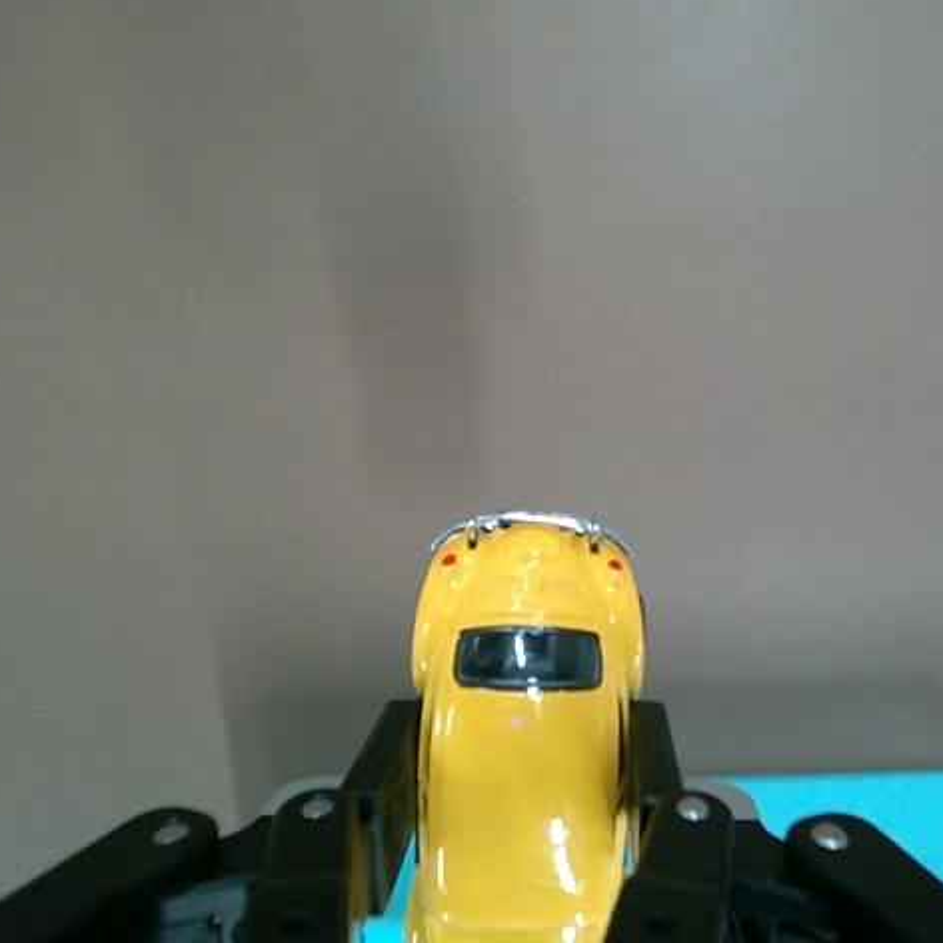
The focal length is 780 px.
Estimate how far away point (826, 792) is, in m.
0.33
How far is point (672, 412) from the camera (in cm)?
32.9
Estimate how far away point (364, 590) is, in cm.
34.2
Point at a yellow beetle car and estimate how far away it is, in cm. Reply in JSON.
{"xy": [528, 644], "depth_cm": 14.3}
